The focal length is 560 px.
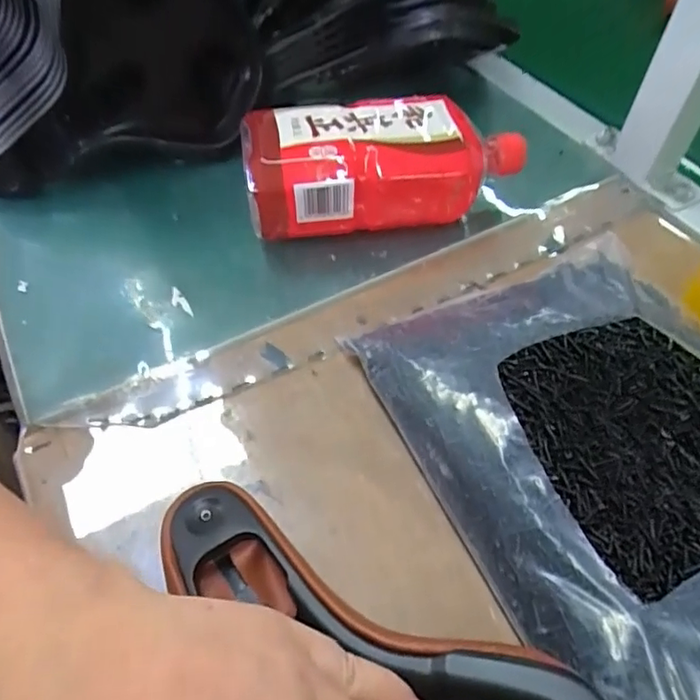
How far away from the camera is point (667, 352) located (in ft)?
1.053

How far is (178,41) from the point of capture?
57.6 cm

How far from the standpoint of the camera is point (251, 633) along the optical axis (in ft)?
0.617

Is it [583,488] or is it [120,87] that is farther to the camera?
[120,87]

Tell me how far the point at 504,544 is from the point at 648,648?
0.070 m

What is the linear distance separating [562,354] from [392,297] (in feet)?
0.419

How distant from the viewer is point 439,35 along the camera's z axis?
0.419 metres

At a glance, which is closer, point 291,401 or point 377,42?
point 291,401

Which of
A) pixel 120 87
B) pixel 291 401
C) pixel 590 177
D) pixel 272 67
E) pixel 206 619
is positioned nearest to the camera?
pixel 206 619

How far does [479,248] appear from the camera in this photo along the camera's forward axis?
1.400ft

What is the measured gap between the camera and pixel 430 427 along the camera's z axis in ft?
1.025

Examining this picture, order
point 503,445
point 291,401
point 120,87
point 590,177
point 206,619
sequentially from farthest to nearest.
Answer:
point 120,87, point 590,177, point 291,401, point 503,445, point 206,619

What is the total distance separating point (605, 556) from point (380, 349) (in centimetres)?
16.5

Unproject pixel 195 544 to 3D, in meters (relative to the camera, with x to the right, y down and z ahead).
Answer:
(-0.072, 0.090, 0.259)

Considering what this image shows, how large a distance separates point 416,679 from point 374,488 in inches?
4.65

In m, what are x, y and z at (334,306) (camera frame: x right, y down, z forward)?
(-0.011, -0.031, 0.398)

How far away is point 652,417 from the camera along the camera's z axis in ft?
0.988

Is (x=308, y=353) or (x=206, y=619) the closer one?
(x=206, y=619)

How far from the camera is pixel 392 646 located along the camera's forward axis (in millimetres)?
220

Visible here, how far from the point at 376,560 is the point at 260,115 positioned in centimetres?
32.0

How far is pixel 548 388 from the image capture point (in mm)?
314

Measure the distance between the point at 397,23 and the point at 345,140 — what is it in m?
0.150

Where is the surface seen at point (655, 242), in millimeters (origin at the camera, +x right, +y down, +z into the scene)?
(275, -97, 506)
